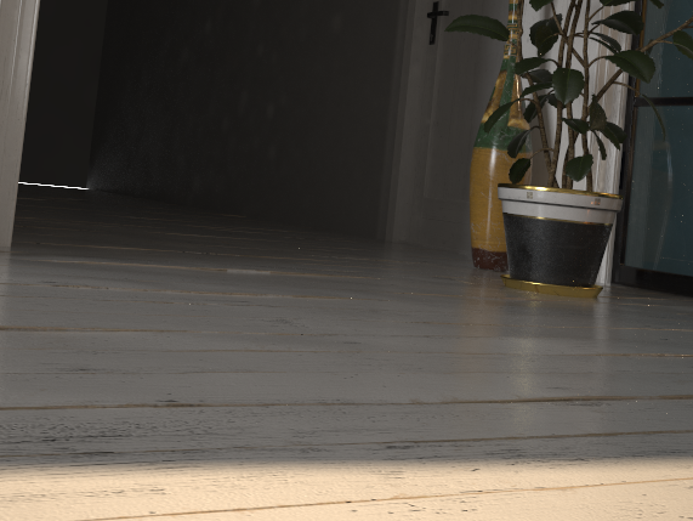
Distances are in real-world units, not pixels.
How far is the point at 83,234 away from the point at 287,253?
0.66 metres

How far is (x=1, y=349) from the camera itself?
51.7 inches

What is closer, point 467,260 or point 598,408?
point 598,408

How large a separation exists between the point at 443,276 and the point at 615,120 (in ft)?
3.18

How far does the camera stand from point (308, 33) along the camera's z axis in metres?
5.90

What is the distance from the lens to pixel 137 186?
7.94 meters

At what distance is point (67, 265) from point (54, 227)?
4.14 ft

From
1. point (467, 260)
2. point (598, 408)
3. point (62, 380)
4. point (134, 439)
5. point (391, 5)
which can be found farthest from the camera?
point (391, 5)

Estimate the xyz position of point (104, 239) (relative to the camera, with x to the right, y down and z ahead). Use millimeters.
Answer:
(-746, -64, 3313)

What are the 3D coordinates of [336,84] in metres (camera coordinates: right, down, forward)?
(-0.05, -0.93, 5.62)

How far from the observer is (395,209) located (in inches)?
204

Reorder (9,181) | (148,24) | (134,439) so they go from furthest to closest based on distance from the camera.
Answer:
(148,24) > (9,181) > (134,439)

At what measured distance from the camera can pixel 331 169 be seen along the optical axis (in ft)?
18.4

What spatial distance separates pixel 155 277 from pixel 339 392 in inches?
45.1

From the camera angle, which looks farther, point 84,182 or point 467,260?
point 84,182

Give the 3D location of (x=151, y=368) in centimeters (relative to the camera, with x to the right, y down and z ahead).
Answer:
(-23, 13, 130)

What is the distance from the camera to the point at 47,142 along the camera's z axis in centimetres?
874

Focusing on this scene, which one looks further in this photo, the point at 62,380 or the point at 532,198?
the point at 532,198

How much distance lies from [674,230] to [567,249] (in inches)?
29.6

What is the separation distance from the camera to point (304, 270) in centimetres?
292

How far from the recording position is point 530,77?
3.16m

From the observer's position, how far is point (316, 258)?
137 inches

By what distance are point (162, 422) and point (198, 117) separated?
621cm
